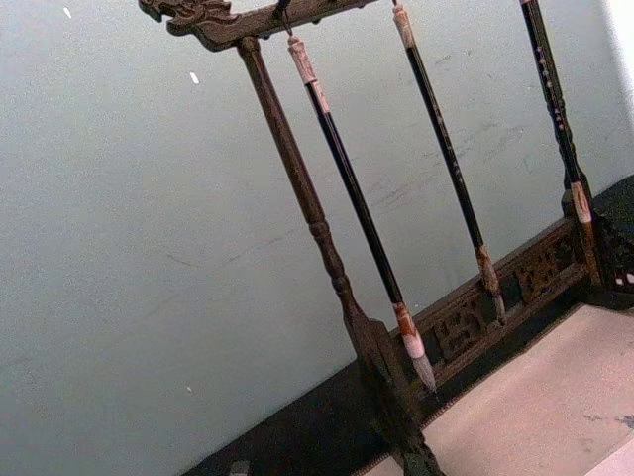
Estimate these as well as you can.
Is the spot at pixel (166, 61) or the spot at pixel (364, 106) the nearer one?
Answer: The spot at pixel (166, 61).
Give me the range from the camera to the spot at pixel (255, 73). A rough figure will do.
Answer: 9 inches.
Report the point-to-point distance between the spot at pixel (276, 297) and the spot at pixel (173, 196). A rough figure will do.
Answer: 6 inches.
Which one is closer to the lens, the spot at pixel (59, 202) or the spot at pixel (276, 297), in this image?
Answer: The spot at pixel (59, 202).
